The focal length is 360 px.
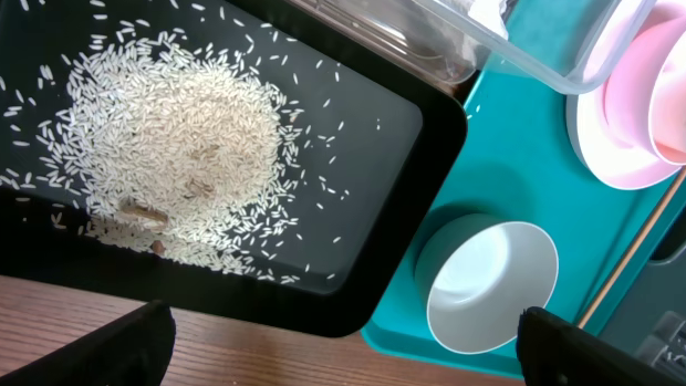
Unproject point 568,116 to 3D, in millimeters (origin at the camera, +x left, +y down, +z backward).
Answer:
(-188, -64, -296)

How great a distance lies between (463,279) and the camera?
32.9 centimetres

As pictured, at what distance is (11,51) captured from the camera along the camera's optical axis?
0.618 feet

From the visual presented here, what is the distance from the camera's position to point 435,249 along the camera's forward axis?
0.283 m

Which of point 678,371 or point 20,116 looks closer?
point 20,116

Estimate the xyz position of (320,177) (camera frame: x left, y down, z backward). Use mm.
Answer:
(16, -11, -260)

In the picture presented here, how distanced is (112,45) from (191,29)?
44 millimetres

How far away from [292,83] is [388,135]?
7.9cm

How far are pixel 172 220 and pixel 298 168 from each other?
9.0 cm

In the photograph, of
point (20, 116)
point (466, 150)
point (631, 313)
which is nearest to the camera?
point (20, 116)

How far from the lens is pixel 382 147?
26.6 centimetres

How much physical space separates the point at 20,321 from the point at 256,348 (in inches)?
6.21

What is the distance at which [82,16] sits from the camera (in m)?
0.192

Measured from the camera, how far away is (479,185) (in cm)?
30.2

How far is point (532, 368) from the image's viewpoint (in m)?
0.088

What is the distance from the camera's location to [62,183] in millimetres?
215

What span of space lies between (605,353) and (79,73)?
0.255 meters

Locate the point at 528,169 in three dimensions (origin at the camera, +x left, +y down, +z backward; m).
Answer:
(-0.162, -0.020, -0.311)

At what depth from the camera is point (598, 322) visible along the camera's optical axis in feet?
1.305

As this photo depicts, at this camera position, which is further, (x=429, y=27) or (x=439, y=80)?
(x=439, y=80)

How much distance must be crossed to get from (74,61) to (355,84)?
0.163 meters

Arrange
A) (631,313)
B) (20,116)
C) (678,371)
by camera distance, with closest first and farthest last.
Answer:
1. (20,116)
2. (678,371)
3. (631,313)
